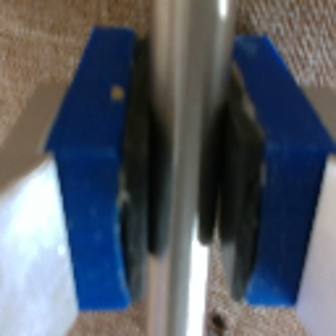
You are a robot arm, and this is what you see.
**How far off is the surface at (6, 114) from whoever took this picture? Report lengths in cm. Number only.**
29.8

**i need the depth for the surface at (308, 61)
Report lengths in cm. Number only.**
21.6

**How far off is the surface at (4, 56) from whoever took this picture? Report lengths in cm. Number only.**
27.6

**does the surface at (38, 27) exceed 50 centimetres in distance from the camera**
No.

**Calculate the distance from the surface at (4, 56) to the surface at (308, 61). Report lengths in cm. Number only.**
24.0

**What is the direct line distance between the surface at (45, 72) and the surface at (11, 85)? Report lengths in cm. Number only.**
3.7

**Along the viewing direction, how far away is the surface at (45, 72)? Report lengths in cm. Number only.**
27.2

**Please tell me the depth of the surface at (11, 85) as seen from the camera. Report lengths in cm. Number only.**
28.5

